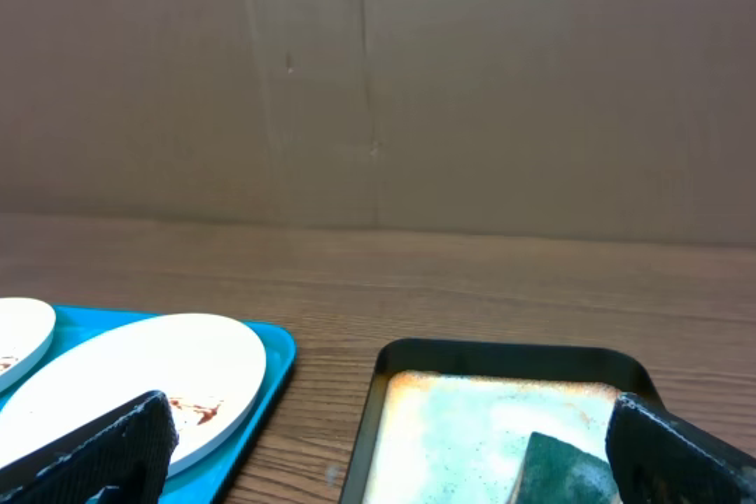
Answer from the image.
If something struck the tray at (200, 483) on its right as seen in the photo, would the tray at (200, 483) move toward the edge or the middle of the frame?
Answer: the edge
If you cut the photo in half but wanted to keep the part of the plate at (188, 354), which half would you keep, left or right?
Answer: left
